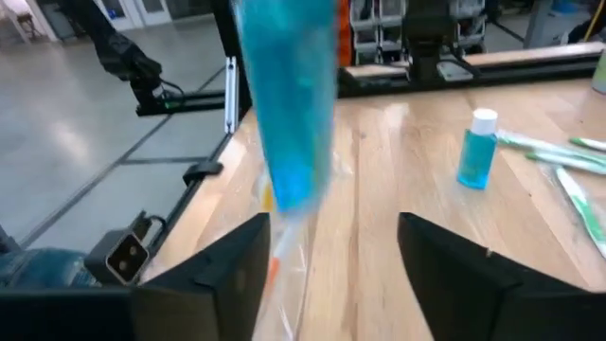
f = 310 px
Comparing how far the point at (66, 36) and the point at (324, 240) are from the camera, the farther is the point at (66, 36).
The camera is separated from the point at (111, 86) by 390.6 centimetres.
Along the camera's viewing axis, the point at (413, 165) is 41.2 centimetres out.
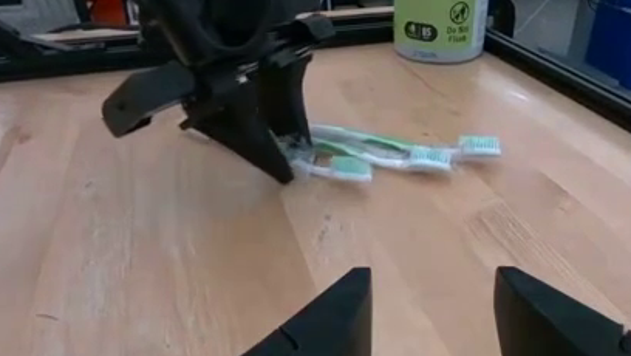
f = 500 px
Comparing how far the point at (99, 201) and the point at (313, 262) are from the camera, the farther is the point at (99, 201).
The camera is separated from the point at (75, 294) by 27.8 centimetres.
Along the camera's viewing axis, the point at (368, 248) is 29.2 centimetres out.
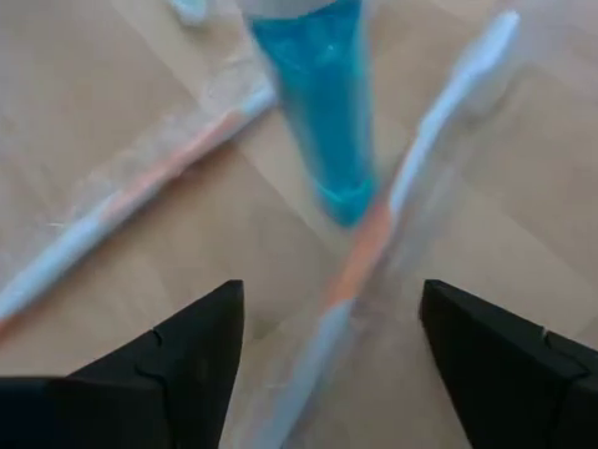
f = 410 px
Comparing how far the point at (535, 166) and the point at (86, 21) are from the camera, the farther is the point at (86, 21).
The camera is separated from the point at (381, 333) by 11.1 centimetres.
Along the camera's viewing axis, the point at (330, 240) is 12.4 centimetres out.
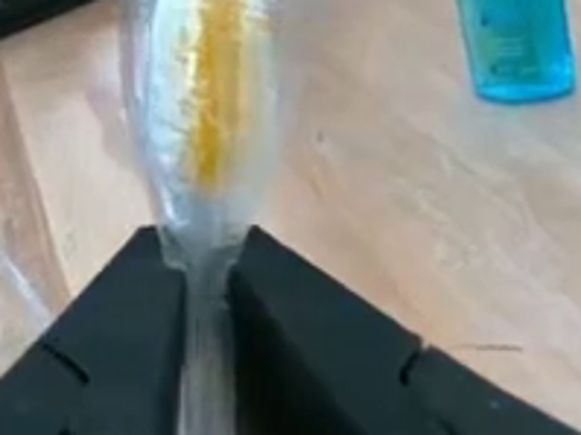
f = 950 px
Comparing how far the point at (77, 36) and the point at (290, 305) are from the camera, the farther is the point at (77, 36).
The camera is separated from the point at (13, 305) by 33.2 centimetres.
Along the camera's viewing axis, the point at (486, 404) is 7.1 centimetres out.
